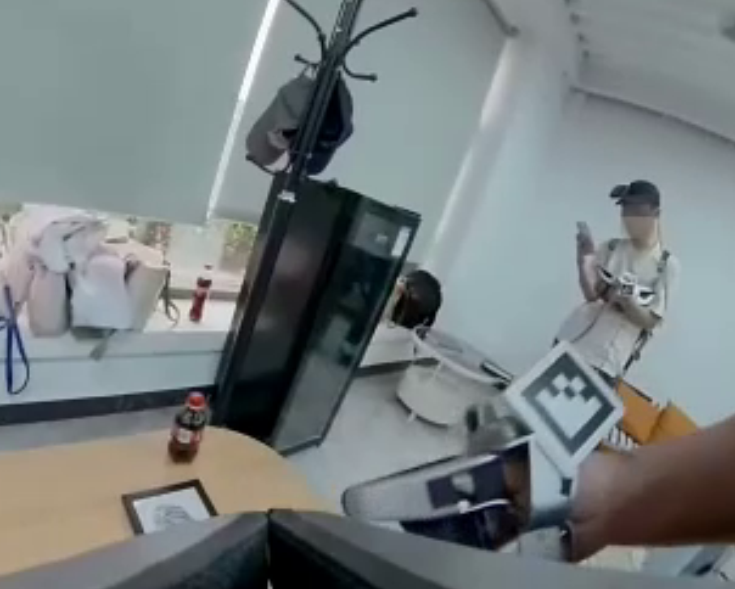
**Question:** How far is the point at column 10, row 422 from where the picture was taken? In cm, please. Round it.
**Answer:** The point at column 10, row 422 sits about 81 centimeters away.

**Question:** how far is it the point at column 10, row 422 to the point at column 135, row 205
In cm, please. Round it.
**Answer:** Roughly 90 centimeters in a straight line.

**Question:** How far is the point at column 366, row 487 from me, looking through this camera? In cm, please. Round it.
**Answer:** I'd say 23 centimeters.

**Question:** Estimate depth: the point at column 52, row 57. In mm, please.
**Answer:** Estimated at 720 millimeters.

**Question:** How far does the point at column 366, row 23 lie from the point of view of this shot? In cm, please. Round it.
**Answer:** Maybe 148 centimeters.

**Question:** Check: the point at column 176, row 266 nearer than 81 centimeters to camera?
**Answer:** no

